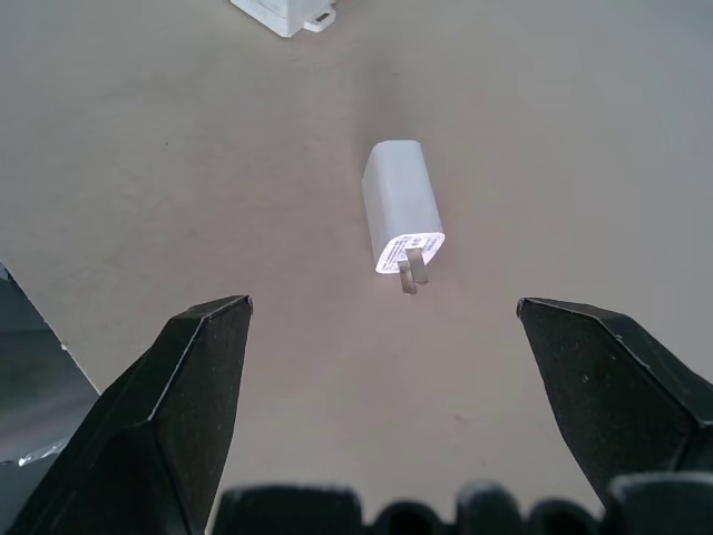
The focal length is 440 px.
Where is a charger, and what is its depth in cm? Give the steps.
Pixel: (401, 220)
Edges: (391, 141), (416, 290)
Apparent size = √((416 - 391)² + (290 - 141)²) = 151 px
Actual size ≈ 6.9 cm
Depth = focal length × actual size / apparent size = 440 × 6.9 / 151 = 20.1 cm
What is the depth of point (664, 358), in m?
0.07
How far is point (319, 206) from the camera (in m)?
0.22
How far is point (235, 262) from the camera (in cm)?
19.9
